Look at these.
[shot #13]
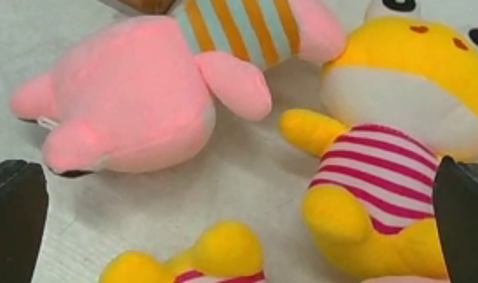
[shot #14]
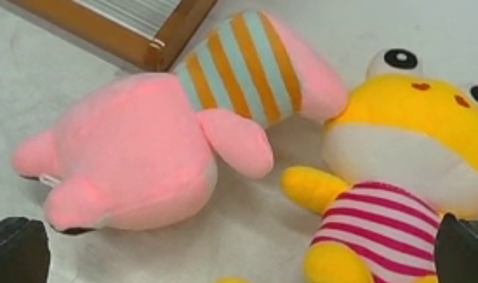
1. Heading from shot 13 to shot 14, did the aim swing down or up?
up
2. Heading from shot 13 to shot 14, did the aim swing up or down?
up
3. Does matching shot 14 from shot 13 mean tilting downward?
no
